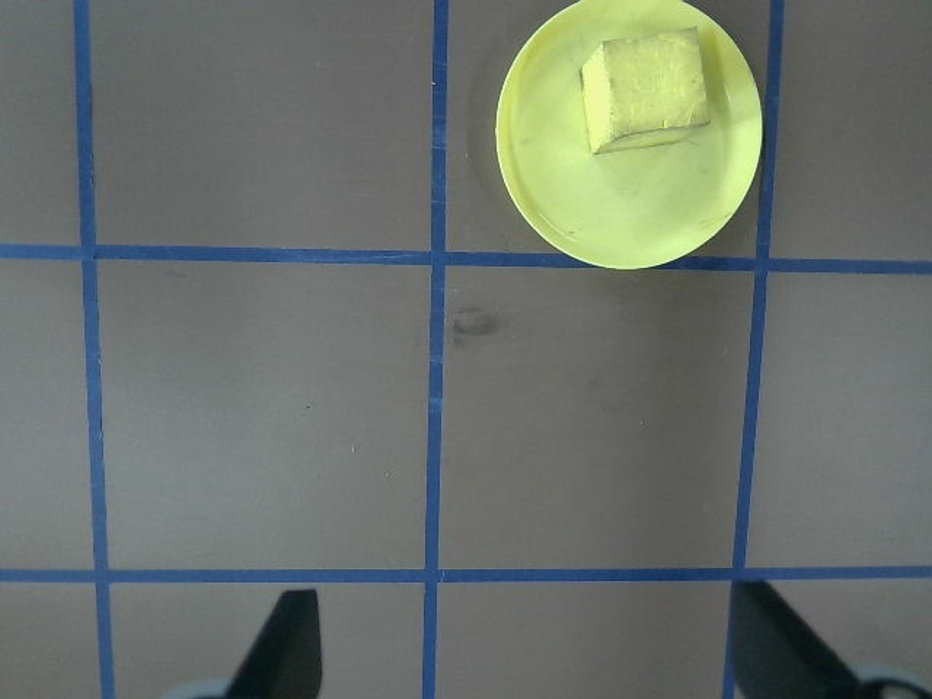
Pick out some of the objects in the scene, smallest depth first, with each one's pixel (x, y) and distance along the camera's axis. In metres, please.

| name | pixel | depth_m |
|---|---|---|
| yellow sponge block | [650, 91] | 0.419 |
| yellow plate | [642, 208] | 0.483 |

